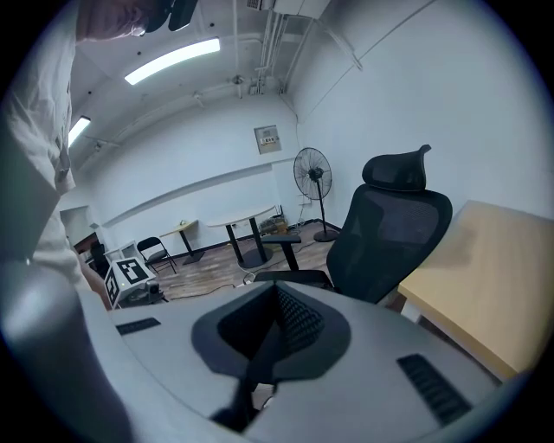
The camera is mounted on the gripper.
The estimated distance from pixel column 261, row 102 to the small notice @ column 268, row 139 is 0.8 meters.
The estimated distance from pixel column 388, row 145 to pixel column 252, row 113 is 2.4 meters.
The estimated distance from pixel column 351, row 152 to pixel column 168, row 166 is 3.2 meters.
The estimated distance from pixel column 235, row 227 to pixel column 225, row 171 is 1.1 meters.
